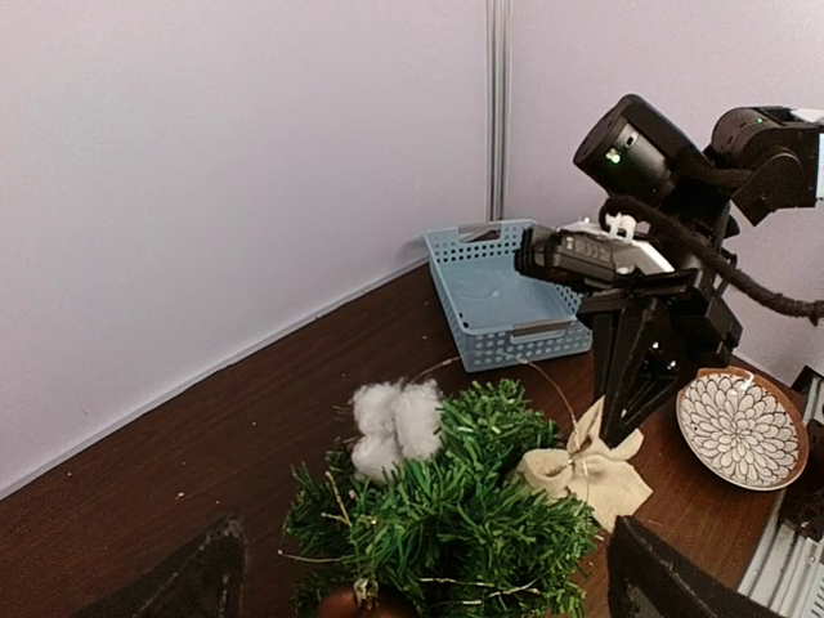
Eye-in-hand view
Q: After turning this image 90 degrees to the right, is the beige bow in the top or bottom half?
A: bottom
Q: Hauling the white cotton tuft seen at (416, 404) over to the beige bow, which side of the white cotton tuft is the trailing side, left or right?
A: left
